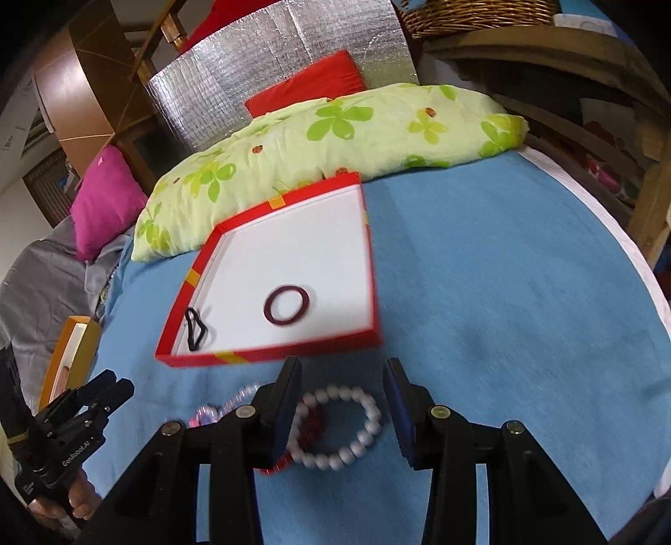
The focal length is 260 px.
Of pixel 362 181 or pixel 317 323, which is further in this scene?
pixel 362 181

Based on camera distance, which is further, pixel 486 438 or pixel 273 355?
pixel 273 355

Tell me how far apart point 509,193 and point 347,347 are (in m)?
0.282

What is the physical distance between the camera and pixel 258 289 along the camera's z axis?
0.291 metres

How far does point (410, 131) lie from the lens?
12.12 inches

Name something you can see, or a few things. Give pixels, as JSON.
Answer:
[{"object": "black cord", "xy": [196, 328]}, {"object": "white bead bracelet", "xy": [340, 423]}, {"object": "dark red ring", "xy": [288, 305]}, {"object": "red bracelet", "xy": [310, 423]}, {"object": "orange box", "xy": [74, 356]}]

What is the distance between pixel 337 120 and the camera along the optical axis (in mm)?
317

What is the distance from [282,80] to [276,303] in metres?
0.879

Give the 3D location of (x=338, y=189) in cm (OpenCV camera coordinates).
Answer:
(-0.2, -16.0, 36.4)

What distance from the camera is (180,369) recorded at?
26.4 cm

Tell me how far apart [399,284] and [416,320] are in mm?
44

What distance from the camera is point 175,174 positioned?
0.477m

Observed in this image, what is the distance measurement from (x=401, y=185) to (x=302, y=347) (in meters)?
0.273

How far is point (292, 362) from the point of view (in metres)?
0.113

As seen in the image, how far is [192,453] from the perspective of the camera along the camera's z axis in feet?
0.205

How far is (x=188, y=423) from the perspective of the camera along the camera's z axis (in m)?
0.212

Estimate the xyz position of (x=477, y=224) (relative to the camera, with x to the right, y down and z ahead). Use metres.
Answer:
(0.152, -0.079, 0.248)

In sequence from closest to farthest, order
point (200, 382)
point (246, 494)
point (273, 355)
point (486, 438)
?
point (246, 494)
point (486, 438)
point (273, 355)
point (200, 382)
